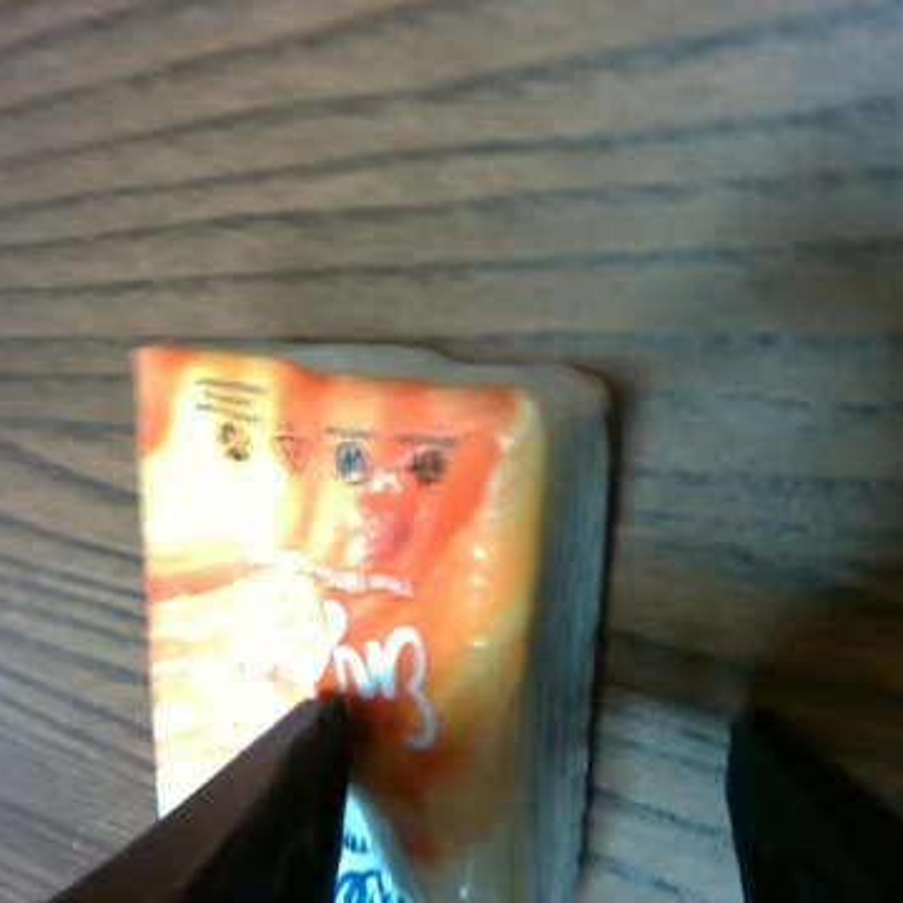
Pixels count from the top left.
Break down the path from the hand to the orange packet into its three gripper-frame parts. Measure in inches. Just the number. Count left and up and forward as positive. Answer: (+0.7, +1.4, +0.0)
